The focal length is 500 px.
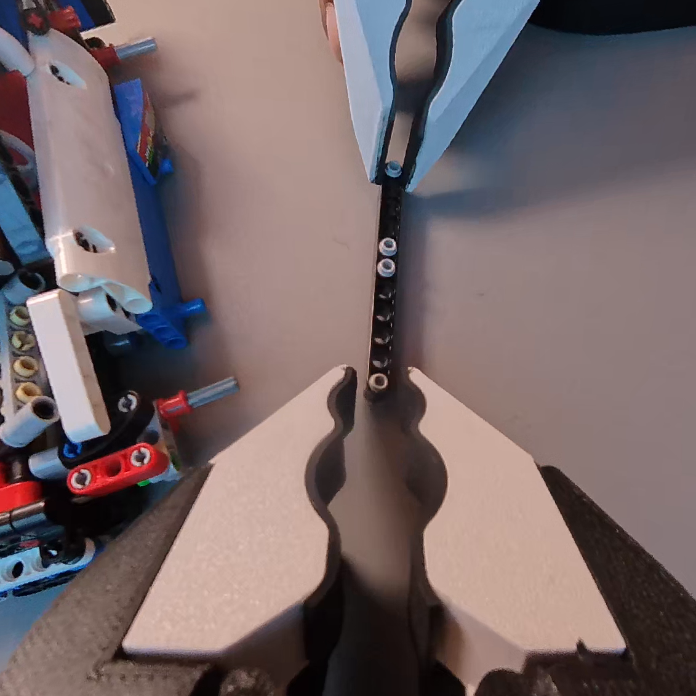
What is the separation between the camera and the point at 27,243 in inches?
5.41

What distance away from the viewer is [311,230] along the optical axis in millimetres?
191

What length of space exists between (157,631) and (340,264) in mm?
139

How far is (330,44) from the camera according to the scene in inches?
8.44

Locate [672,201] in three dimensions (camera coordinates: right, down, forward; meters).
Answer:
(0.114, -0.050, 0.176)

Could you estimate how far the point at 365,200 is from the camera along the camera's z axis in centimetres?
19.4

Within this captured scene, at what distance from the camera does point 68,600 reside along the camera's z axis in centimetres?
6.8

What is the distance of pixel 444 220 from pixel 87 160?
11.3cm

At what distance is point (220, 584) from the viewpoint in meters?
0.07

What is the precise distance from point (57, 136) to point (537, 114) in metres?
0.16

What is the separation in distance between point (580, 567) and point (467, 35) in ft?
0.51

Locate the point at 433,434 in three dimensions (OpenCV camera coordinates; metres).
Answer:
(0.018, 0.019, 0.102)

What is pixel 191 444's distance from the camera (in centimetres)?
16.0

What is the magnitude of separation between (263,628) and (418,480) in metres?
0.05

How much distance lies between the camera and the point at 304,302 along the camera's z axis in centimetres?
17.8

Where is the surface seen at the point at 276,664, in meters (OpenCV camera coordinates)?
(-0.010, 0.044, 0.064)

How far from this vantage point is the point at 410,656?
123 millimetres
